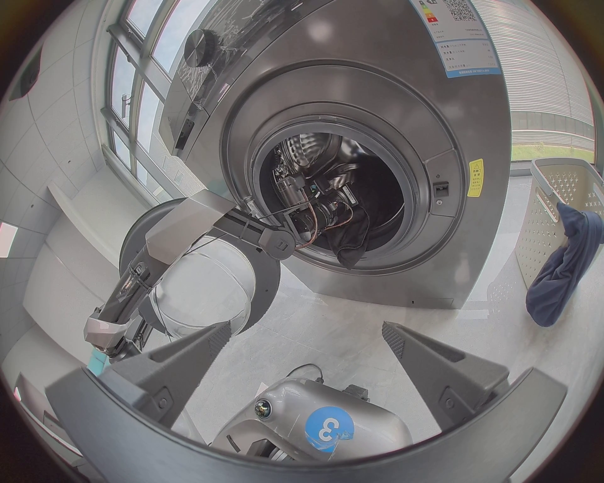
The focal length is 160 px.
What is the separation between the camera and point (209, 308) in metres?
0.40

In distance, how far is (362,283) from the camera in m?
0.46

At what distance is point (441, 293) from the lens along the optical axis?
1.116 feet

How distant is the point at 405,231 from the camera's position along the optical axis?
0.841 feet

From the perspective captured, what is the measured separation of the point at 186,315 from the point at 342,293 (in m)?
0.52

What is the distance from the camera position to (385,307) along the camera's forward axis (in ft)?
1.75

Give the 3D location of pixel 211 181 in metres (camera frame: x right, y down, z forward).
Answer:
(-0.230, -0.150, 0.366)

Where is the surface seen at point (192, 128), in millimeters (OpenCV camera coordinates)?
(-214, -219, 240)

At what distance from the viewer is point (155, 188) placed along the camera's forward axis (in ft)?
7.06

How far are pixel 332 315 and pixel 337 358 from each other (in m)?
0.17

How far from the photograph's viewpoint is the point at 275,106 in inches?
7.06

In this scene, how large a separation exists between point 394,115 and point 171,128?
41.5 cm

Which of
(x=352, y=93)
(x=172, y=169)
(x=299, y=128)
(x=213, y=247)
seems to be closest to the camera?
(x=352, y=93)

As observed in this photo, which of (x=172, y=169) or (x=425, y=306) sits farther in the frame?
(x=172, y=169)

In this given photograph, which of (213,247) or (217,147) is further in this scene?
(213,247)

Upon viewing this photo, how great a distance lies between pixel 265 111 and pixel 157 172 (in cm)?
269.5

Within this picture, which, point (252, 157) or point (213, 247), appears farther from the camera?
point (213, 247)

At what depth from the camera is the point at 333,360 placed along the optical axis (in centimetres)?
50.0

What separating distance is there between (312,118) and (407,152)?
125mm

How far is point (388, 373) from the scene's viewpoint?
381 millimetres

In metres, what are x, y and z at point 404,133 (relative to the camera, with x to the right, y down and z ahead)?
(0.117, -0.124, 0.148)

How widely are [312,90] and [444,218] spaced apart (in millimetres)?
254

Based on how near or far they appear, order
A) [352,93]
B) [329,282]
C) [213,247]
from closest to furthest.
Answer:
1. [352,93]
2. [213,247]
3. [329,282]
